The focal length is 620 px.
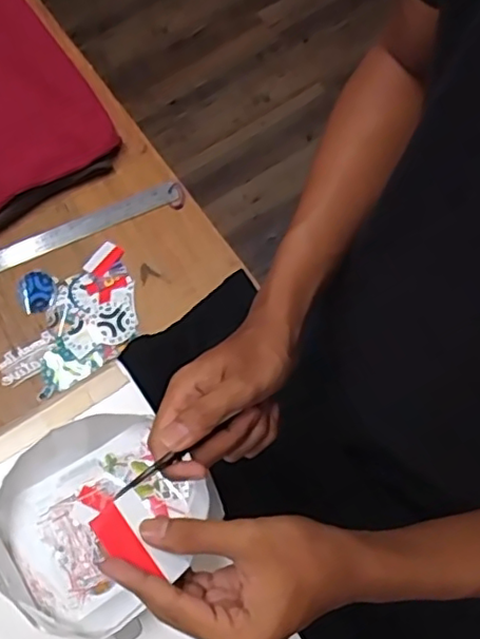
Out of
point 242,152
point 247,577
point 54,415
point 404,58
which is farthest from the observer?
point 242,152

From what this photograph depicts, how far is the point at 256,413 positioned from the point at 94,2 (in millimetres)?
1935

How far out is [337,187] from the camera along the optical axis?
0.473m

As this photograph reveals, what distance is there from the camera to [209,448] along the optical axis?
16.57 inches

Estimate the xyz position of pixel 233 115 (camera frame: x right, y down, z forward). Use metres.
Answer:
(-0.021, -0.589, 1.845)

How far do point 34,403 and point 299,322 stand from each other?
0.436 m

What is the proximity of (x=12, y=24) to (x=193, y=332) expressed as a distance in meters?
0.569

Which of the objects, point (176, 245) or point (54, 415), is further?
point (176, 245)

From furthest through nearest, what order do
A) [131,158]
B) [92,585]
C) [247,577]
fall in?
[131,158], [92,585], [247,577]

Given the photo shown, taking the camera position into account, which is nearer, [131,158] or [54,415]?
[54,415]

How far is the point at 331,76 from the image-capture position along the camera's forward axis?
191.4 cm

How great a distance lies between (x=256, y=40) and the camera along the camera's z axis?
1954 millimetres

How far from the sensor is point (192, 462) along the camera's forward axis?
1.348 feet

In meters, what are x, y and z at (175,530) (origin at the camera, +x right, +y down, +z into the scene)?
(-0.039, 0.127, 0.366)

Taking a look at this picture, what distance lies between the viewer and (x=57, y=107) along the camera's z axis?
890mm

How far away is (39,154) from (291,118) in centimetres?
115.8

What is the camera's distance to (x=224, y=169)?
1787 millimetres

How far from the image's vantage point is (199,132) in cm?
183.0

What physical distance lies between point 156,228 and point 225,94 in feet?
3.865

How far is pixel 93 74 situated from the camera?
3.077 feet

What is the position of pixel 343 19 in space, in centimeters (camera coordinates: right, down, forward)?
(30.9, -90.5, 196.3)

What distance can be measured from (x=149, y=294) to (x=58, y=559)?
368 mm

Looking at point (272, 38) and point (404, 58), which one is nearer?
point (404, 58)
